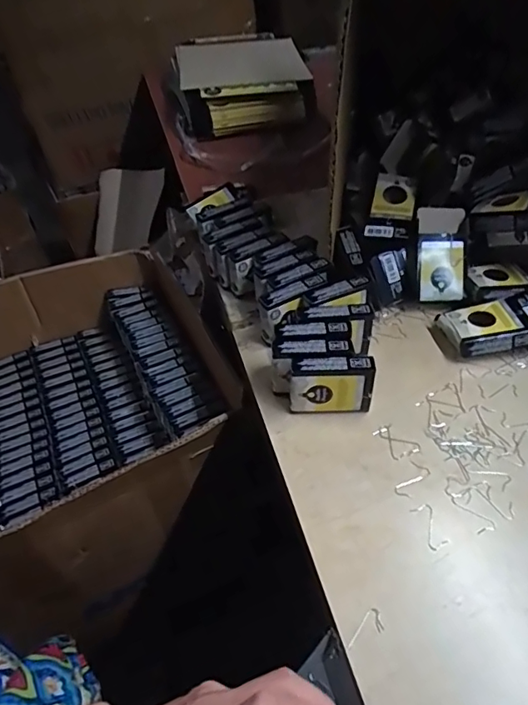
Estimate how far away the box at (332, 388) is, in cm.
44.7
